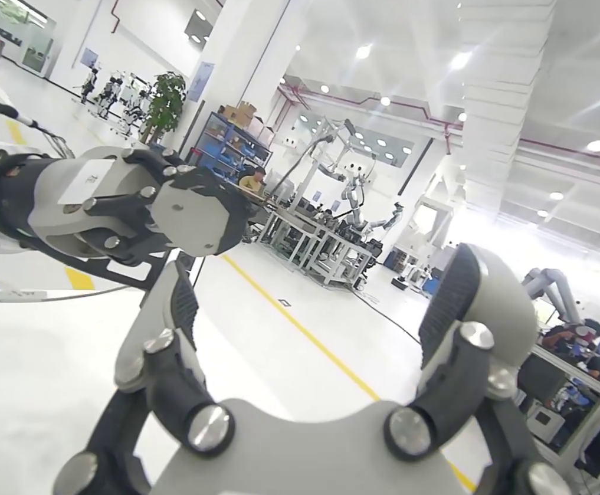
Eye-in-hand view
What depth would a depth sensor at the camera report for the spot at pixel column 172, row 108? 4.62 m.
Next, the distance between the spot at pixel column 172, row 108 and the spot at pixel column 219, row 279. 3.75 m.
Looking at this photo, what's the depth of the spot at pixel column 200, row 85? 4.46 m.
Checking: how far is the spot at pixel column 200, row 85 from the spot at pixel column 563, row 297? 5.75 m.
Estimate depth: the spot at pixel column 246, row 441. 0.06 m.
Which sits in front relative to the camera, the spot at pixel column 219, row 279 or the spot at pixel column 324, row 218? The spot at pixel column 219, row 279.
